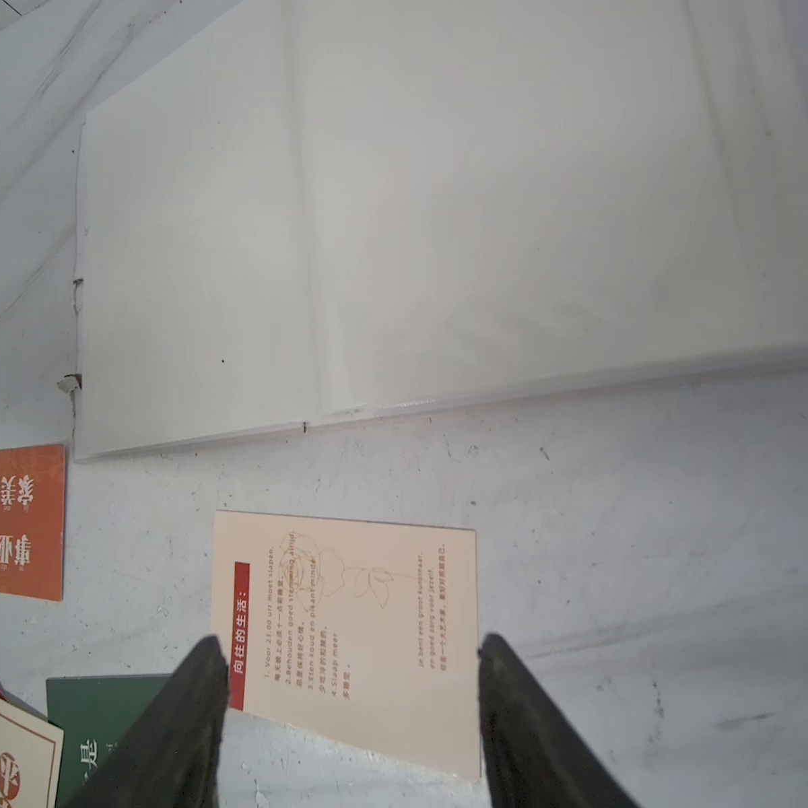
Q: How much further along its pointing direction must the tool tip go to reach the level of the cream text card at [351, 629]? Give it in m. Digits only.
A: 0.084
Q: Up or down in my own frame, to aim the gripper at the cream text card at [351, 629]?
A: down
